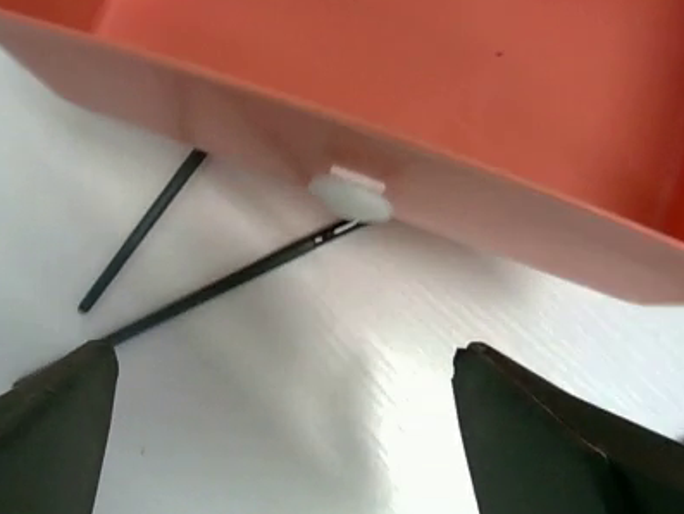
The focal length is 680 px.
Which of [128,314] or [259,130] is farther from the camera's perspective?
[128,314]

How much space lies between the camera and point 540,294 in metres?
0.272

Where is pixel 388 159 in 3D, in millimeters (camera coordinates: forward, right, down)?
(148, 10, -21)

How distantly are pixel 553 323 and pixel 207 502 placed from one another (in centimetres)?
14.9

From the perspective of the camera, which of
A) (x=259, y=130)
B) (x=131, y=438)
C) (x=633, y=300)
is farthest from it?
(x=131, y=438)

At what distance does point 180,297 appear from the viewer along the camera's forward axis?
259 mm

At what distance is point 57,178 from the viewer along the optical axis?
0.262m

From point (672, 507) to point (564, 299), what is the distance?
0.211 m

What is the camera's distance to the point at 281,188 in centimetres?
27.0

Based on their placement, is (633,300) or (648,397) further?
(648,397)

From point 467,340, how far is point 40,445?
190 millimetres

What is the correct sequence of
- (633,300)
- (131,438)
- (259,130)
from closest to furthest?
(259,130)
(633,300)
(131,438)

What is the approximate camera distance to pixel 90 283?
0.842ft

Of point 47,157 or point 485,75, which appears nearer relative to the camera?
point 485,75

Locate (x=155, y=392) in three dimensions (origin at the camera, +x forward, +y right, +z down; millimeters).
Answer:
(252, -71, 51)

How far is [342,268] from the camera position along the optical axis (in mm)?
267

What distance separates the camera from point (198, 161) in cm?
26.7

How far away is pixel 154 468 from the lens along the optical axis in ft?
0.812

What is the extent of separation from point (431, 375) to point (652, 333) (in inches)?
3.52

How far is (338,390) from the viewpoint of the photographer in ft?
0.849

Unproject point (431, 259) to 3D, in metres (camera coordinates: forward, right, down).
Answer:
(0.271, 0.035, 0.001)

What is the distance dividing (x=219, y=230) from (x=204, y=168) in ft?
0.086

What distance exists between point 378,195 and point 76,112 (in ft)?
0.506
